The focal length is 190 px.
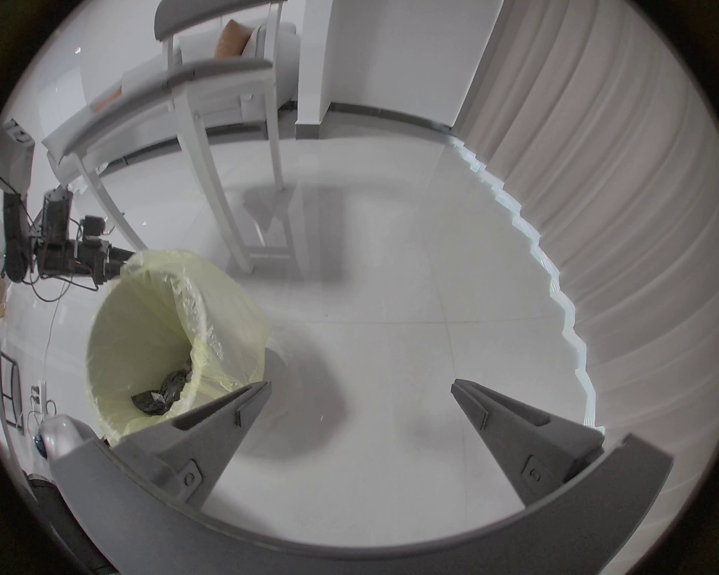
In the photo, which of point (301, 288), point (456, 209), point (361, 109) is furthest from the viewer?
point (361, 109)

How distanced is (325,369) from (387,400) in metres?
0.144

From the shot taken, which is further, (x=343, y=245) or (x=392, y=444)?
(x=343, y=245)

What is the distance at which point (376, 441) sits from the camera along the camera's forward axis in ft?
1.072

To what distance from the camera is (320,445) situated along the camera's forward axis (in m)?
0.310

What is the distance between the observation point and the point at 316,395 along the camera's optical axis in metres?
0.358

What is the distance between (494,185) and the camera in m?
1.012

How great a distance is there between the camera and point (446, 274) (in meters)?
0.564

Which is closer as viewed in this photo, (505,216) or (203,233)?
(203,233)

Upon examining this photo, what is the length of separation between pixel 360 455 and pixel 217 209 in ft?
1.771

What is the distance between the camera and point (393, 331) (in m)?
0.450

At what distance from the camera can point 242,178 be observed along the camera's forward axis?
26.18 inches

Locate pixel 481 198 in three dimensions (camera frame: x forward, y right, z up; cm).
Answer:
(87.9, 64.8, 47.8)

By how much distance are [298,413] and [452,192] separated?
1043 mm

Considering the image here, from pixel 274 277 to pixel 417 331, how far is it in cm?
38.4

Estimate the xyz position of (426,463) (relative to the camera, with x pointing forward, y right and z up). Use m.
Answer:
(0.311, 0.140, -0.370)

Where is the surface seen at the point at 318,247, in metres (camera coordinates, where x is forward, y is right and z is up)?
(0.538, -0.118, 0.115)

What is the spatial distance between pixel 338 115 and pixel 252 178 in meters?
1.100

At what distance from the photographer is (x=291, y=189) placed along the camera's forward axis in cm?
65.6

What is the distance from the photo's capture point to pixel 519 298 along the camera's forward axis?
0.573 metres

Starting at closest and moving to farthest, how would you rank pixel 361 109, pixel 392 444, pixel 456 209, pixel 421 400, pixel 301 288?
pixel 392 444 < pixel 421 400 < pixel 301 288 < pixel 456 209 < pixel 361 109

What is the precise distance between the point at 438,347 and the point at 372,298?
20.3 centimetres
